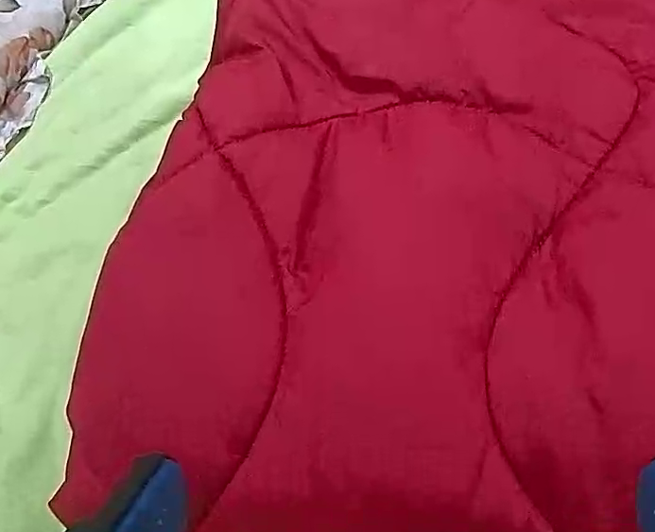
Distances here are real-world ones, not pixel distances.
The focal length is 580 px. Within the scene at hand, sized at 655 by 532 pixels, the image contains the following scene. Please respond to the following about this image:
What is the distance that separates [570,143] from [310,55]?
0.12m

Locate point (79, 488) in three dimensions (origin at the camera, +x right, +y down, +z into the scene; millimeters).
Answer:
(-87, 73, 176)

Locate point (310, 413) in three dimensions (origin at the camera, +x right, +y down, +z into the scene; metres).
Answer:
(-0.005, 0.039, 0.154)

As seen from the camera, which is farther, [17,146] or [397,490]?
[17,146]

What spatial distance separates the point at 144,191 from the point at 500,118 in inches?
5.29

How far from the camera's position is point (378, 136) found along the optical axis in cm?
20.8

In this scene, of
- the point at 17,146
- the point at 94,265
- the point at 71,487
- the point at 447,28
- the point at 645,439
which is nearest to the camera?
the point at 645,439

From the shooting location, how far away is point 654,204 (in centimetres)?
16.5

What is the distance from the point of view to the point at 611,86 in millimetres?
204

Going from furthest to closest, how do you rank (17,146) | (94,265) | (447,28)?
(17,146), (94,265), (447,28)

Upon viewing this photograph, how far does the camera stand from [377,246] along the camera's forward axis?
178 millimetres

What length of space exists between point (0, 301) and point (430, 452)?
11.96 inches

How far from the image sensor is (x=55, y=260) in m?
0.34

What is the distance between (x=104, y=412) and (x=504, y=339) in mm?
124

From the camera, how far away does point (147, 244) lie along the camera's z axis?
0.19m

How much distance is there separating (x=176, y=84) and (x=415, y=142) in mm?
283

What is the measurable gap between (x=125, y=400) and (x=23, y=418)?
0.15 m

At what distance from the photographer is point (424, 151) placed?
0.650 feet

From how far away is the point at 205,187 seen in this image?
200 mm

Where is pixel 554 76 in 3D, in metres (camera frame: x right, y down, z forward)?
(0.087, -0.077, 0.210)

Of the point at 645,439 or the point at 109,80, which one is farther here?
the point at 109,80

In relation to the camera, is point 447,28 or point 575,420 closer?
point 575,420

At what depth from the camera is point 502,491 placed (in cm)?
13.5
